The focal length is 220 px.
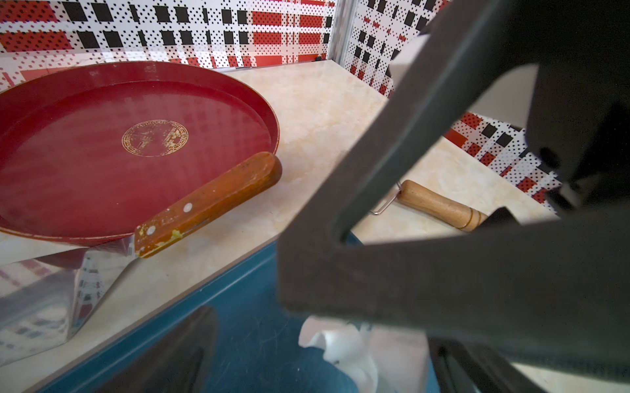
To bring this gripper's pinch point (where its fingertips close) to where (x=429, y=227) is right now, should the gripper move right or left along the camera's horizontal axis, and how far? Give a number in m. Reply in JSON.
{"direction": "right", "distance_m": 0.138}

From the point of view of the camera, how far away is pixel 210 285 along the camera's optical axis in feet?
0.58

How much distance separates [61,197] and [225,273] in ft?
0.57

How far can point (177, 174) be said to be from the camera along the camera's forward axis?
9.75 inches

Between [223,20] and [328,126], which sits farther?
[223,20]

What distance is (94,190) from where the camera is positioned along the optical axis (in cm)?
21.5

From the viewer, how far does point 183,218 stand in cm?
15.1

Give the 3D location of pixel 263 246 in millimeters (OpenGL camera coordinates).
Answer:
(-54, -48, -218)

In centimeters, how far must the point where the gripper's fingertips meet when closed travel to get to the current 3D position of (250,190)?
9.1

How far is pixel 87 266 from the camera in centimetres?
17.5

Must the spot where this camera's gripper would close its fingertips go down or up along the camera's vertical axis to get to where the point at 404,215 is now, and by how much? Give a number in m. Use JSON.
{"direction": "up", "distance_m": 0.026}

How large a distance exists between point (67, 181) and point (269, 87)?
1.023ft

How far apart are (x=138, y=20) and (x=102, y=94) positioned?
0.482 ft

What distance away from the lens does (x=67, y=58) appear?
1.087 feet

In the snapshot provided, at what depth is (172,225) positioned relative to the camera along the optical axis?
5.94 inches

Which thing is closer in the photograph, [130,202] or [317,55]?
[130,202]

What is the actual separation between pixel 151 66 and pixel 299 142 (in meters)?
0.25

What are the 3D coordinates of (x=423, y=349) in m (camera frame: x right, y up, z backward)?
(0.043, -0.060, -0.091)

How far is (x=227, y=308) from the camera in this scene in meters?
0.17

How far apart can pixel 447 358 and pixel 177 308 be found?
17.3 centimetres

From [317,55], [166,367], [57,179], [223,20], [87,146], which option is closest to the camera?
[166,367]

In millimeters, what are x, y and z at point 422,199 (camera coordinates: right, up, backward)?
(127, -7, -271)

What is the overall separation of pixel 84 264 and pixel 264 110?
0.831 ft

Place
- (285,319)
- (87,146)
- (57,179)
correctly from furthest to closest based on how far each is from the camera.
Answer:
(87,146), (57,179), (285,319)

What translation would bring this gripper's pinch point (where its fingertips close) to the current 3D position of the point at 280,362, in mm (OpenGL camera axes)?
(-27, -62, -62)

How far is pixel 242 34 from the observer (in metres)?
0.46

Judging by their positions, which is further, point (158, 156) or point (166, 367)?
point (158, 156)
